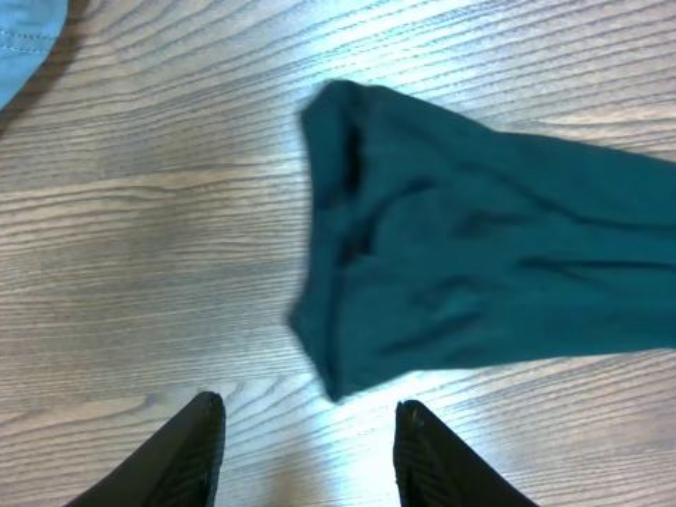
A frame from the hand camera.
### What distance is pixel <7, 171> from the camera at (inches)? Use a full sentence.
From where the picture was taken, pixel <7, 171> is about 11.2 in away.

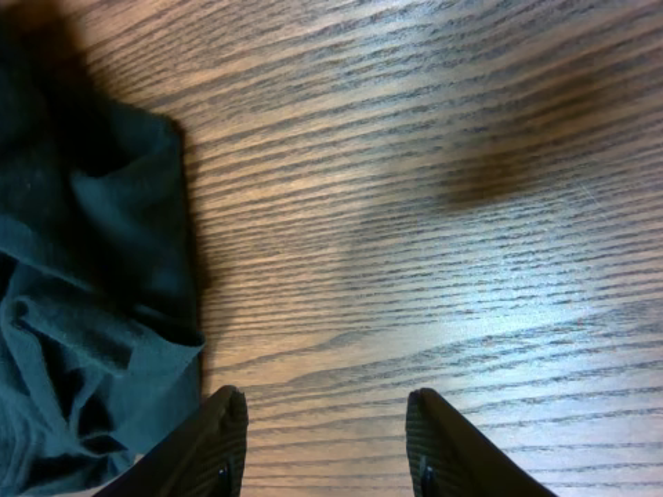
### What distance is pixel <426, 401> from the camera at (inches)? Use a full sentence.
From where the picture was taken, pixel <426, 401> is about 3.3 in away.

